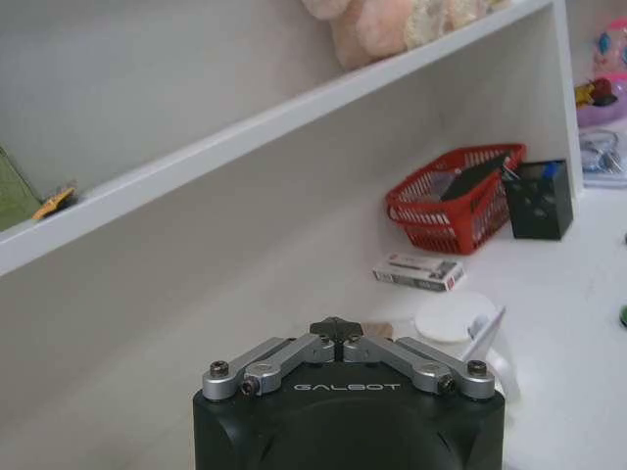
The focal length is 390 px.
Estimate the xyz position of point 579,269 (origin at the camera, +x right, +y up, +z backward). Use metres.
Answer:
(0.367, -0.040, -0.531)

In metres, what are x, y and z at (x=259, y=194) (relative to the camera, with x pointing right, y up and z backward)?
(-0.085, 0.071, -0.588)

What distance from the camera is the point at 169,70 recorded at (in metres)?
0.495

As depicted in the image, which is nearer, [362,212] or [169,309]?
[169,309]

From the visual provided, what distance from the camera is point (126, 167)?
47.8cm

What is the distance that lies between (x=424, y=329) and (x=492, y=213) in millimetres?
351

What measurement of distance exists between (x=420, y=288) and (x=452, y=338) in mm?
253

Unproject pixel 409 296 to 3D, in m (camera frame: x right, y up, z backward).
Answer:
(0.152, -0.089, -0.625)

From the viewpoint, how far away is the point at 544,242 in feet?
2.015

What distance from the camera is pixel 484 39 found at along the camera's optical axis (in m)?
0.668

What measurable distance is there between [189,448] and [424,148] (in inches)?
26.69

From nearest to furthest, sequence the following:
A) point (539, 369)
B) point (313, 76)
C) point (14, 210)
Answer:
point (14, 210) < point (539, 369) < point (313, 76)

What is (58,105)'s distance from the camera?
0.431m

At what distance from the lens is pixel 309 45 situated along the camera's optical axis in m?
0.607

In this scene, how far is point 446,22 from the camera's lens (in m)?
0.518

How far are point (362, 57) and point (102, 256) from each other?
44.3cm

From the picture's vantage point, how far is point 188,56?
19.91 inches

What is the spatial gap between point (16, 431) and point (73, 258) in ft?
0.683

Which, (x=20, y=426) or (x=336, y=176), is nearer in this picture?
(x=20, y=426)

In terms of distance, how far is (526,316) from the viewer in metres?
0.492

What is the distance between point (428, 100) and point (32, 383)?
803 mm

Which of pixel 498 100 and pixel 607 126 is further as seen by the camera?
pixel 607 126

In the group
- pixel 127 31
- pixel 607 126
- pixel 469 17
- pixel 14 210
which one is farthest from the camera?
pixel 607 126
